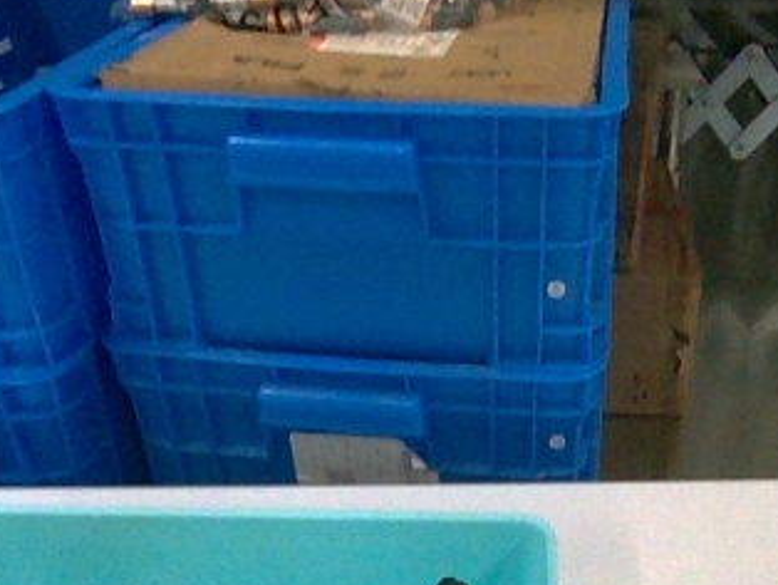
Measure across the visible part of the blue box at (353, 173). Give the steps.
Real size ~ 29.9 cm
Endpoints: (85, 173), (615, 173)
Apparent size = 615 - 85 = 530 px
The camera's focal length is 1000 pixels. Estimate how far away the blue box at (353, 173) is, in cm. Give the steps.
Distance from the camera = focal length * real size / apparent size = 1000 * 29.9 / 530 = 56.4 cm
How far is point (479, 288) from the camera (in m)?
0.579
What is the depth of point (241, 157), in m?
0.533
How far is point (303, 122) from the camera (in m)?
0.533
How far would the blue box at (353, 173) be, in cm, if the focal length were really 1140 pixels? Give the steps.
Distance from the camera = focal length * real size / apparent size = 1140 * 29.9 / 530 = 64.3 cm
